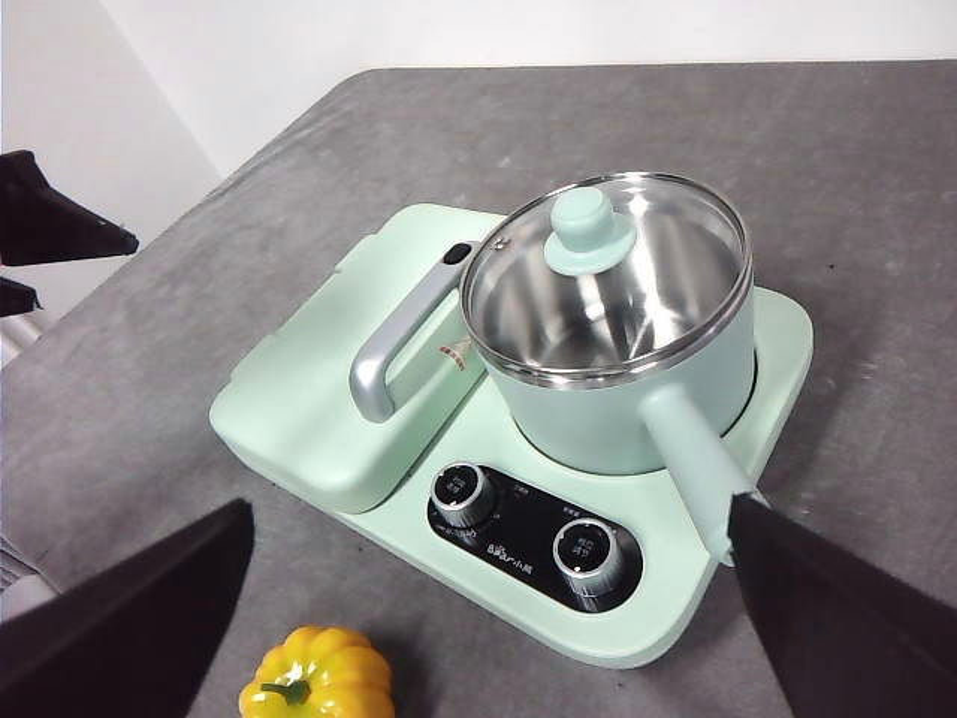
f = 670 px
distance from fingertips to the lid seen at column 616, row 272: 24.3 centimeters
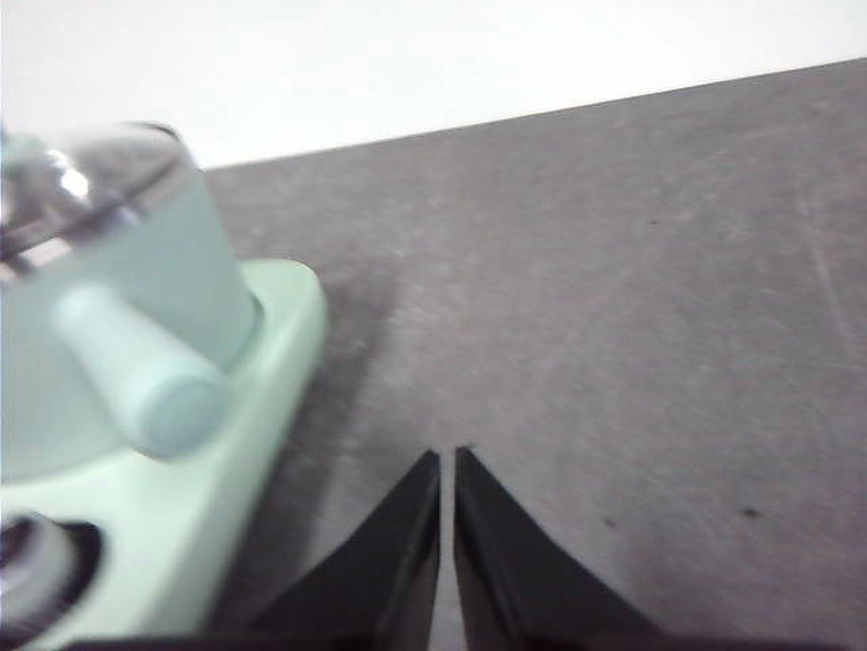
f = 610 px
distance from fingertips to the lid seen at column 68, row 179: 22.1 centimeters
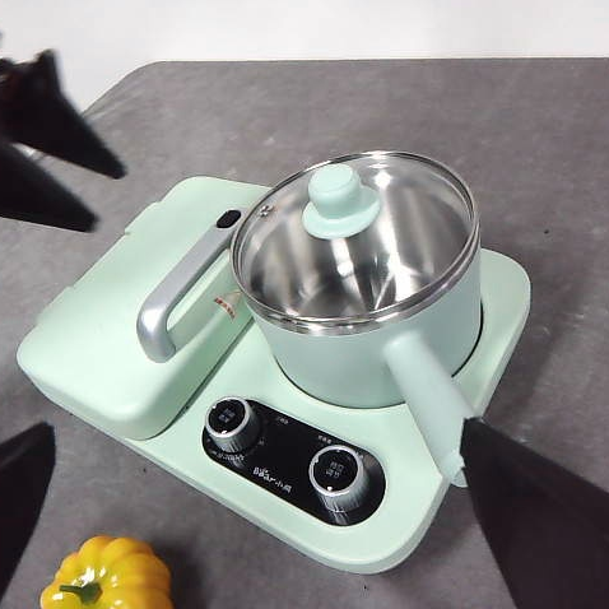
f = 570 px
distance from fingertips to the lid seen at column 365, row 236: 24.3 centimeters
